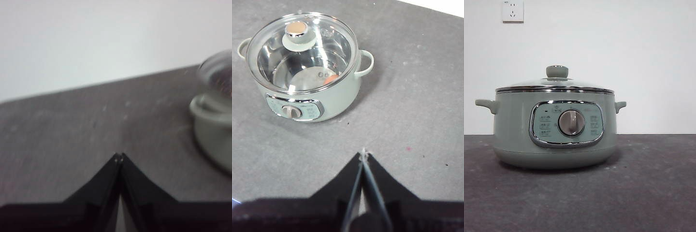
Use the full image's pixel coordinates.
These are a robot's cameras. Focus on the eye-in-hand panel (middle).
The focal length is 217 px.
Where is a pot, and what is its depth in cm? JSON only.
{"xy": [328, 96], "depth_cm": 45.0}
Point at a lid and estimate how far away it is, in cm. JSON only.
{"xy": [301, 50], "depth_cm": 44.1}
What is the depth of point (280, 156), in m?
0.50
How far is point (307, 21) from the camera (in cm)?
51.3
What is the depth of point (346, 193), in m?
0.08
